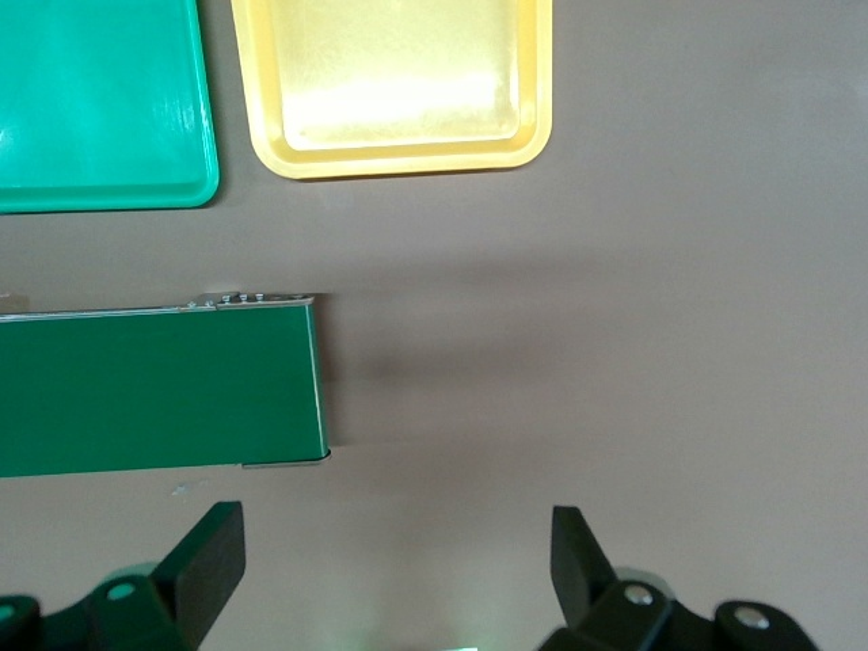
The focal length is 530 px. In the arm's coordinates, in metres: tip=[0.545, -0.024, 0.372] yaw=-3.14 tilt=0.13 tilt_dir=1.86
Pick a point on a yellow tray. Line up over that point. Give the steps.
Yellow tray: at (362, 87)
Going straight down, the gripper lands at: (409, 298)
Gap right in the picture ≈ -0.038 m
Gap up in the picture ≈ 0.196 m
Picture right, in the arm's axes = (cos(yaw), sin(yaw)) = (cos(-3.14), sin(-3.14)) = (-1.000, -0.002)
Picture up, in the arm's axes = (-sin(yaw), cos(yaw)) = (0.002, -1.000)
Move = gap right · picture right + gap up · picture up = -0.038 · (-1.000, -0.002) + 0.196 · (0.002, -1.000) = (0.038, -0.196) m
Target = tip + move = (0.545, -0.024) + (0.038, -0.196) = (0.583, -0.220) m
Length of the move = √(0.038² + (-0.196)²) = 0.200 m
Lined up before the move (within 0.02 m)? 0.200 ≥ 0.02, so no
